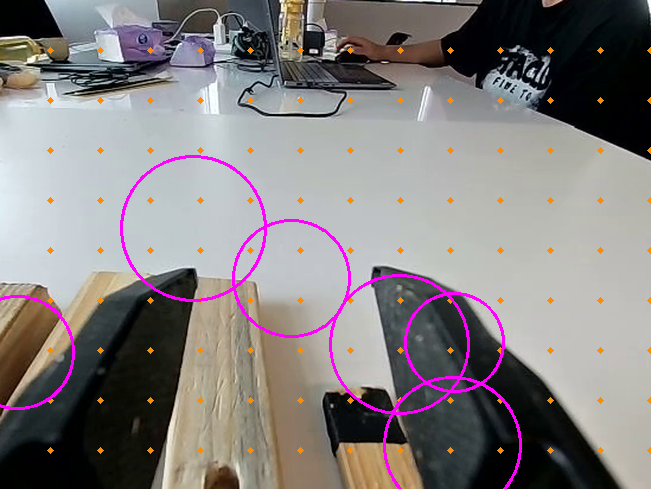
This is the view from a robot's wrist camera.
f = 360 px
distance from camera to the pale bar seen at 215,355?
122 millimetres

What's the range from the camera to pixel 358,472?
107 millimetres

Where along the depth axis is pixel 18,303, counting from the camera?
129 millimetres

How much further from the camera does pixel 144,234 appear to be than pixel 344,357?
63 millimetres

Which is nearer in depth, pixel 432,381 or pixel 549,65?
pixel 432,381

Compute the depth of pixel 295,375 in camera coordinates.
149 millimetres

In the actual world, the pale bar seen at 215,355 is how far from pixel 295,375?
41 millimetres

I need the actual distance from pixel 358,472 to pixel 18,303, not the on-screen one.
138 millimetres

